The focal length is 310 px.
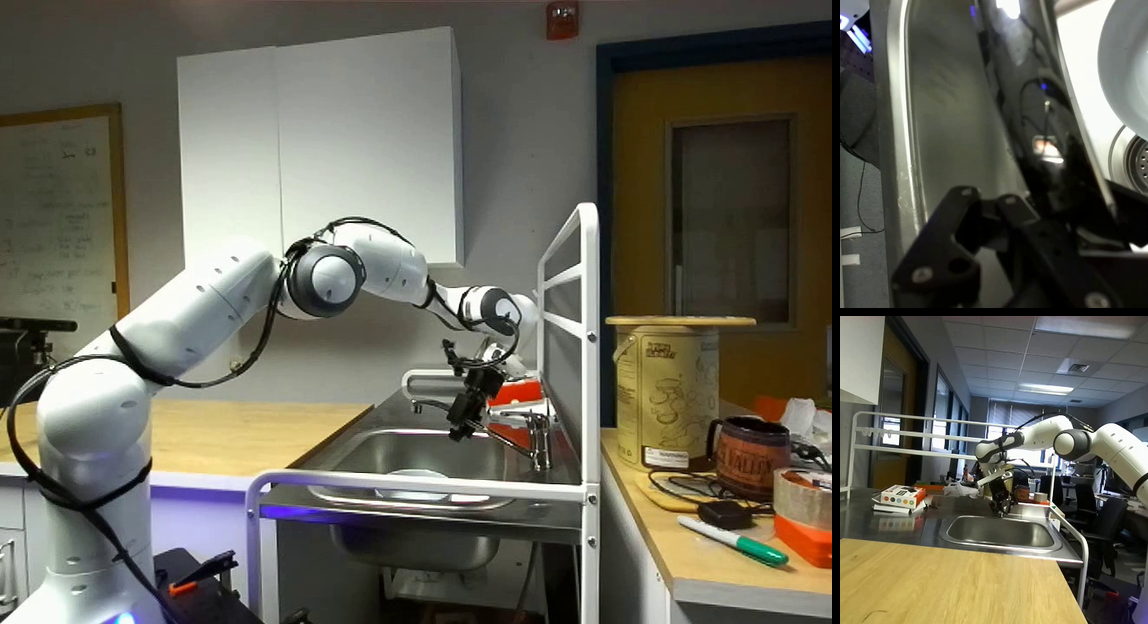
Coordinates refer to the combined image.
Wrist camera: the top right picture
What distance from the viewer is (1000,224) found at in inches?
4.46

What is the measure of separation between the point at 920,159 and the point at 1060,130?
21.2cm

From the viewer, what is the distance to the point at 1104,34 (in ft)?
0.960

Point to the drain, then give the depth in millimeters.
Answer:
[1142, 167], 341 millimeters

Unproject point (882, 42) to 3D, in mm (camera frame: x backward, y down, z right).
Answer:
(-340, -119, -118)

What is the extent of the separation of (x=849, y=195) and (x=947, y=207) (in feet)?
6.120

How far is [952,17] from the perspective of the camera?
0.354 m

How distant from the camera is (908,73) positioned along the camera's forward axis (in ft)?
1.047

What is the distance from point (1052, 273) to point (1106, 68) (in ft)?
0.867

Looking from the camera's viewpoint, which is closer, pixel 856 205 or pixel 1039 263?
pixel 1039 263

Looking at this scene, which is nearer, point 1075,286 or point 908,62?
point 1075,286

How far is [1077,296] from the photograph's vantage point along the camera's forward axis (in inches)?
2.75

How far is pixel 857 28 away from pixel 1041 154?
0.598 metres

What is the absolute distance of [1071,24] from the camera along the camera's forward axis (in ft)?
1.235

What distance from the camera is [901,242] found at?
307 mm

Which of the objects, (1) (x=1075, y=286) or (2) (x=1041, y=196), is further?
(2) (x=1041, y=196)

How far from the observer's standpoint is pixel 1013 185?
0.401 metres

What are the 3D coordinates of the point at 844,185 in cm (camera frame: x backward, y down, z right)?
(-182.2, 17.5, -84.0)
